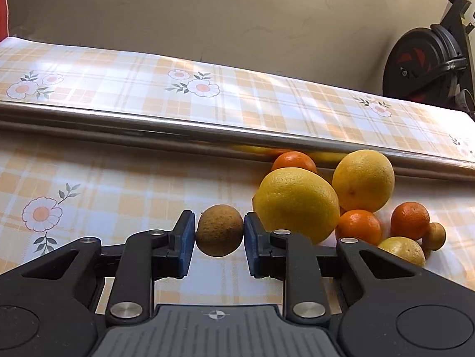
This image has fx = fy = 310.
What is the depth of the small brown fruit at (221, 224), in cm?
14.4
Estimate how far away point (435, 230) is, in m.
0.22
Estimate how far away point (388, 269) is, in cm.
7.8
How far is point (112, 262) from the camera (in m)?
0.09
